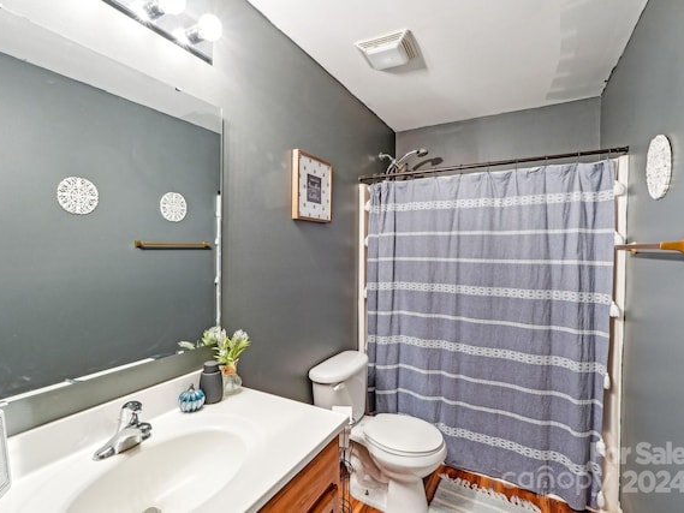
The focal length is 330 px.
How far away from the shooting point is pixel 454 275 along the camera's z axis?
210cm

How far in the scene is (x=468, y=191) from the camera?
6.81 ft

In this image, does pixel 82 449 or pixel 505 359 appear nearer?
pixel 82 449

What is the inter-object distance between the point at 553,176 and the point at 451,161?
1.00 meters

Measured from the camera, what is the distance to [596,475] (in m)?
1.76

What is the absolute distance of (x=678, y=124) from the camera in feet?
3.67

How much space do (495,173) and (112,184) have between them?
196 centimetres

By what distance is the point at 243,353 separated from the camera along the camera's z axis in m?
1.40

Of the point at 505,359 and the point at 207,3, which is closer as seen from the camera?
the point at 207,3

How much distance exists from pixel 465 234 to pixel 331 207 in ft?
2.83

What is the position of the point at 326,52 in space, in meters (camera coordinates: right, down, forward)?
(-0.09, -1.12, 1.79)

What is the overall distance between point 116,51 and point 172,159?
0.33 metres

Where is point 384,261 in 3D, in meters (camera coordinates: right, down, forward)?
(0.29, 0.03, 2.29)

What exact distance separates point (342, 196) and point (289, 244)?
0.66 meters

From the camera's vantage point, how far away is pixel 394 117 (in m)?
2.65

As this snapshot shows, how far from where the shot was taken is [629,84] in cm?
166

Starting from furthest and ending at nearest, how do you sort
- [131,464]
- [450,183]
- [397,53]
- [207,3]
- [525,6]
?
[450,183]
[397,53]
[525,6]
[207,3]
[131,464]

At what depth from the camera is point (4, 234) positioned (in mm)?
722

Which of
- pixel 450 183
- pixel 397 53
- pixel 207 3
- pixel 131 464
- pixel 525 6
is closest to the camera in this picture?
pixel 131 464

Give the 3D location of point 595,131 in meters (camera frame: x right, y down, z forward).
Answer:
(1.75, -0.87, 2.34)

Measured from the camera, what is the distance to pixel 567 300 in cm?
182

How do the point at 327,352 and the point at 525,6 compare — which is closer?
the point at 525,6

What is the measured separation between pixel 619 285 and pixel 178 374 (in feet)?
6.92
